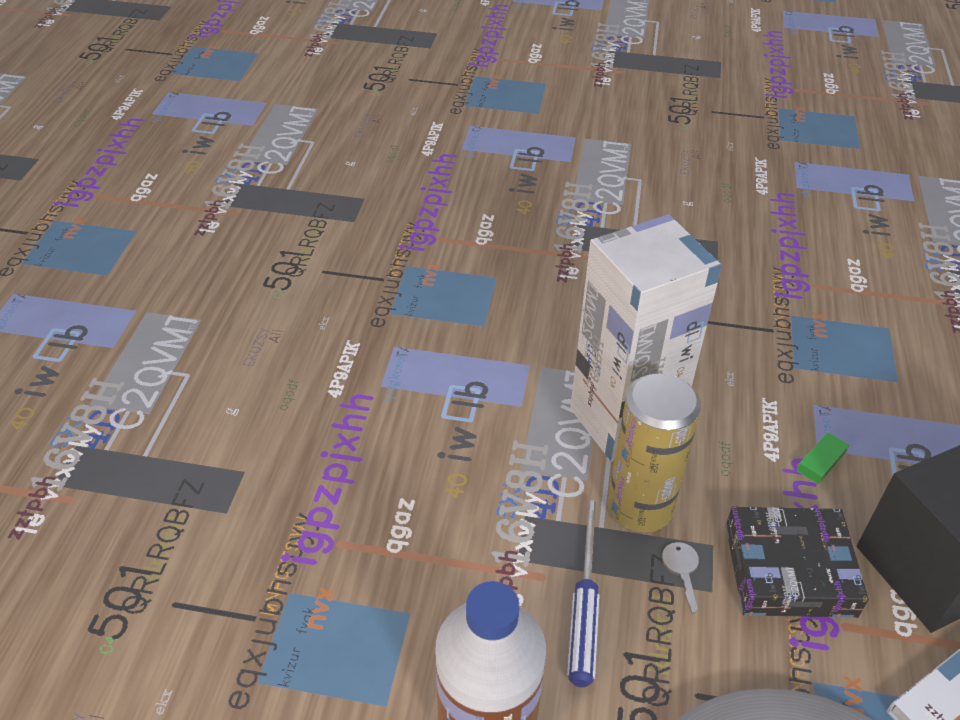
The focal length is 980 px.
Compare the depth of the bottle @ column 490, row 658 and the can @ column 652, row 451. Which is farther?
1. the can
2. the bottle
1. the can
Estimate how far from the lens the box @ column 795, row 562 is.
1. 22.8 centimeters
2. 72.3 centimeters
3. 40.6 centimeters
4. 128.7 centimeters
2. 72.3 centimeters
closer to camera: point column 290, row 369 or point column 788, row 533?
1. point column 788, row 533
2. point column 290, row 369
1. point column 788, row 533
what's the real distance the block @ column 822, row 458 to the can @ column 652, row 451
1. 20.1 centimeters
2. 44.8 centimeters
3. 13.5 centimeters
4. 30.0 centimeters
1. 20.1 centimeters
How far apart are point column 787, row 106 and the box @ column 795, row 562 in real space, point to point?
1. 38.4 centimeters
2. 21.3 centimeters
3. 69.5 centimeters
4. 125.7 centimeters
3. 69.5 centimeters
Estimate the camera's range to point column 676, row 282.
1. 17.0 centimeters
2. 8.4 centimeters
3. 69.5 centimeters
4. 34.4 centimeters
3. 69.5 centimeters
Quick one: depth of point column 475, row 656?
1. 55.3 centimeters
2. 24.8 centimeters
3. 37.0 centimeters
1. 55.3 centimeters
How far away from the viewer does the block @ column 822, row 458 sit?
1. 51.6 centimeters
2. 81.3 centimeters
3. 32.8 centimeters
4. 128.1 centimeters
2. 81.3 centimeters
